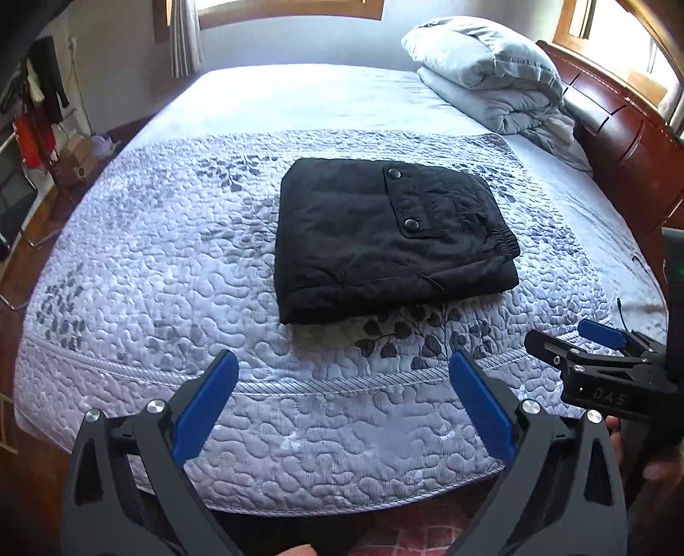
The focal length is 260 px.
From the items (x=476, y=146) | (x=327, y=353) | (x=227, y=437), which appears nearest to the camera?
(x=227, y=437)

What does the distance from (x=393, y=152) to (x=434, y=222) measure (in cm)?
34.6

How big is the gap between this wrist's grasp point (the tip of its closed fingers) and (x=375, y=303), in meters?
0.137

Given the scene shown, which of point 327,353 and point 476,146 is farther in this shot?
point 476,146

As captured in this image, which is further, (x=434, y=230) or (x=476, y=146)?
(x=476, y=146)

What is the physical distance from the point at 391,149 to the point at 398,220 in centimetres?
36.4

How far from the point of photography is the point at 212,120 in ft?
2.108

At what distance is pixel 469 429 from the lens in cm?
25.1

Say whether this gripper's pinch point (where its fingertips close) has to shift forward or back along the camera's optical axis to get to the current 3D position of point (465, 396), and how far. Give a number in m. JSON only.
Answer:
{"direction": "back", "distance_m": 0.032}

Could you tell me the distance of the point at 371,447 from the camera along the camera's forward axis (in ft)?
0.778

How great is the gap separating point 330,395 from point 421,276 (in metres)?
0.163

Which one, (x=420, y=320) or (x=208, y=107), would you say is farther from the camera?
(x=208, y=107)

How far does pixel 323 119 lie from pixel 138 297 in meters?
0.665

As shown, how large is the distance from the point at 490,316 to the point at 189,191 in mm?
570

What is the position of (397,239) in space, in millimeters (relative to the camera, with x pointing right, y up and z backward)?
(63, 51, -304)

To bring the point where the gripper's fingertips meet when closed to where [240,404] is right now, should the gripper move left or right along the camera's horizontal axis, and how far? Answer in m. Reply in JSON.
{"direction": "left", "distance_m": 0.112}

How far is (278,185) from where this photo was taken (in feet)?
1.500

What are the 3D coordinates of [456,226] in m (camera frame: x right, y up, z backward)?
(0.148, 0.074, -0.318)

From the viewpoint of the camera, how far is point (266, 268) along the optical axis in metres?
0.343

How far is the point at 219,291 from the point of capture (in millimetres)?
313

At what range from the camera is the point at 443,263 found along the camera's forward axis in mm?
288

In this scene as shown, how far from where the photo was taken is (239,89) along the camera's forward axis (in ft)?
2.651

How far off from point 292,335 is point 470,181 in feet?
1.114

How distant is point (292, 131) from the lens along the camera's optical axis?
23.97 inches

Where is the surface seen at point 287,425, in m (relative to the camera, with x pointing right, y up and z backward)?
(-0.059, -0.150, -0.242)

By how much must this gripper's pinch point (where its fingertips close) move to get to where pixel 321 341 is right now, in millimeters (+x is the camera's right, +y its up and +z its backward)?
(-26, -34, -169)

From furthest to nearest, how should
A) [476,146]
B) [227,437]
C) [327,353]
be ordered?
[476,146] → [327,353] → [227,437]
